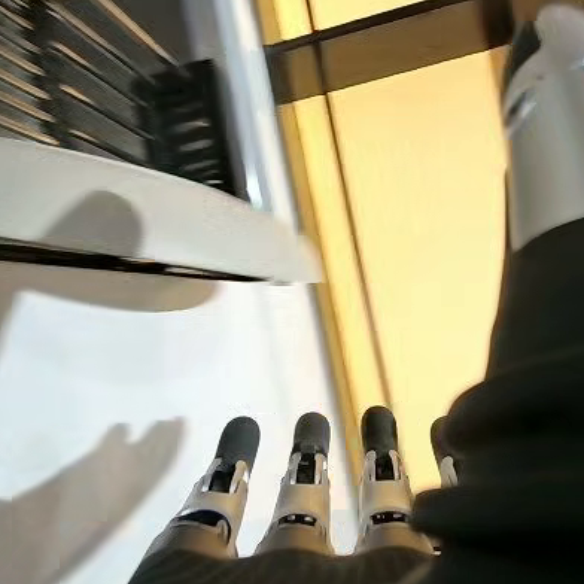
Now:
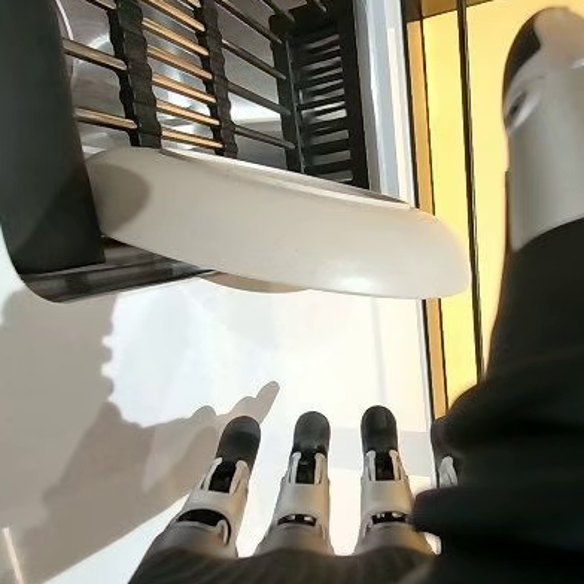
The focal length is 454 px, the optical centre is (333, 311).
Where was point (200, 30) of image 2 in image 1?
[36, 74]
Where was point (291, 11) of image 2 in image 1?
[152, 75]
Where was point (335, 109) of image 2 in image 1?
[206, 169]
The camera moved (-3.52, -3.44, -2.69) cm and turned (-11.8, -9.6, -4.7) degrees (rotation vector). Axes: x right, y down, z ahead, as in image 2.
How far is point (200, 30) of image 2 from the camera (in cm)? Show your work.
In image 1: (36, 74)
Lens distortion: small
Without the rotation = (36, 74) rotated by (11.8, 9.6, 4.7) degrees = (126, -54)
Disparity in y = -54 - 30 = -84 px
Pixels from centre = -54 - 311 = -365 px
Depth = (focal length * move down - pixels from centre * move ahead) / disparity = (454 * (-3.44) - (-365) * (-2.69)) / (-84) = (-1561.76 - 981.85) / (-84) = -2543.61 / (-84) = 30.3 cm
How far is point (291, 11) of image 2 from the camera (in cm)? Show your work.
In image 1: (152, 75)
Lens distortion: small
Without the rotation = (152, 75) rotated by (11.8, 9.6, 4.7) degrees = (242, -56)
Disparity in y = -56 - 11 = -67 px
Pixels from centre = -56 - 311 = -367 px
Depth = (focal length * move down - pixels from centre * move ahead) / disparity = (454 * (-3.44) - (-367) * (-2.69)) / (-67) = (-1561.76 - 987.23) / (-67) = -2548.99 / (-67) = 38.0 cm
